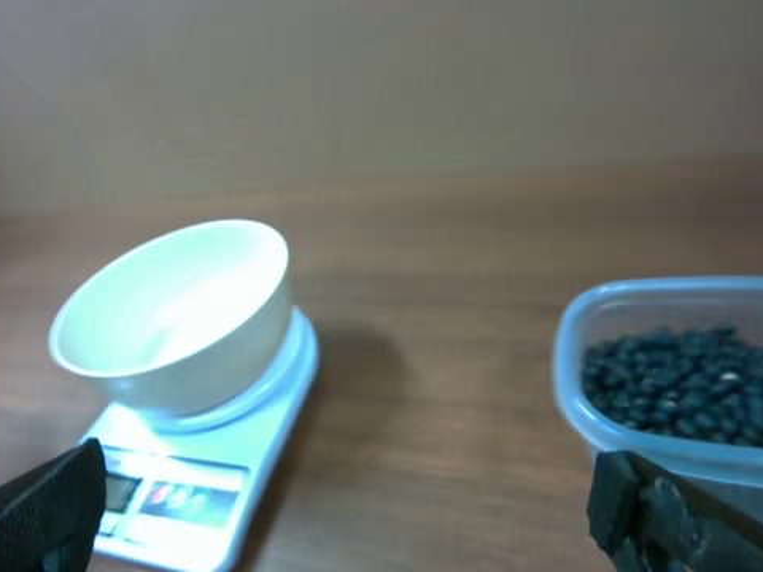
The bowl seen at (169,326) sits 357 mm from the gripper's fingertips.
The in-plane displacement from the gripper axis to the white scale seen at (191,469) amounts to 107 mm to the left and 172 mm down.
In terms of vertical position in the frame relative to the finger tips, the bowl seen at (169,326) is further up.
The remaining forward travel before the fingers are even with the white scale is 177 mm.
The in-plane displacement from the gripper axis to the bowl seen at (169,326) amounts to 154 mm to the left and 133 mm down.
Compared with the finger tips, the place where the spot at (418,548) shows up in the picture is lower.
